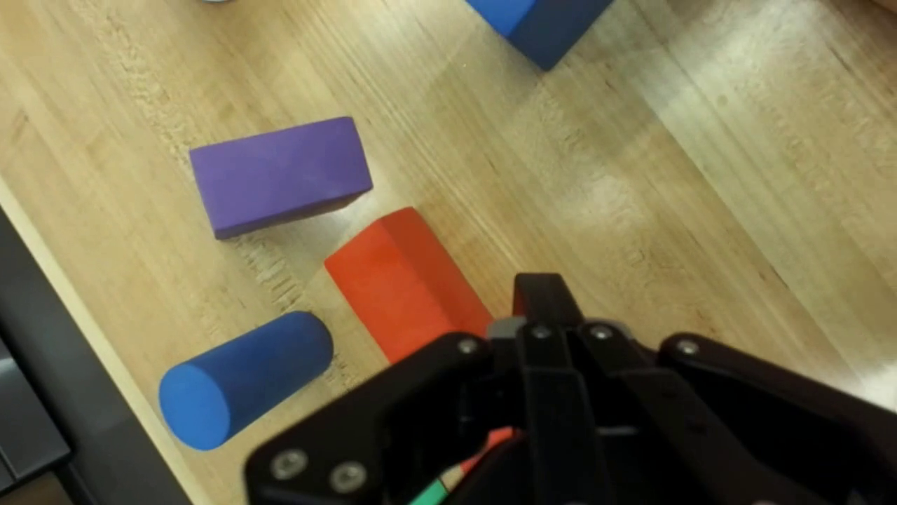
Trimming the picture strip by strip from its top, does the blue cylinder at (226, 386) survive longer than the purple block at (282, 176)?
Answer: yes
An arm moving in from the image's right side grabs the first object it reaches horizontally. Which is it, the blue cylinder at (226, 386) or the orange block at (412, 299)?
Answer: the orange block
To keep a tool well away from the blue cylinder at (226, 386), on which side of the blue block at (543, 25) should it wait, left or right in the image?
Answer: right
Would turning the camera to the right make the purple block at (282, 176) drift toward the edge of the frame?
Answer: yes
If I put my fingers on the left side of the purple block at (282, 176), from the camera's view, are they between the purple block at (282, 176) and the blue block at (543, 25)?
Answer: no
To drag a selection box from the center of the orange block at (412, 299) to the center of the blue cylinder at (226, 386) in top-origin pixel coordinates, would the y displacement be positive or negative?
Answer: positive
